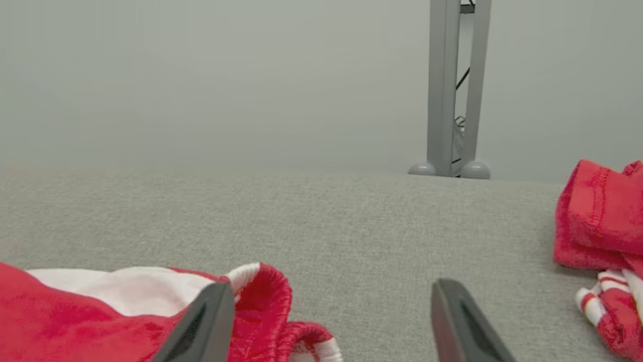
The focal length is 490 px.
Input: Depth of point x=358, y=57 minus depth of point x=35, y=245? Roughly is fine.
Output: 26 cm
Input: point x=590, y=116 further than 40 cm from cam
Output: yes
Input: what depth is point x=614, y=260 at
Roughly is fine.
Output: 24 cm
Input: quick check: point x=62, y=85 or point x=243, y=196 closer to cam?
Output: point x=243, y=196
Input: Determine whether point x=596, y=358 is located at a distance greater than 10 cm from the camera.
Output: yes
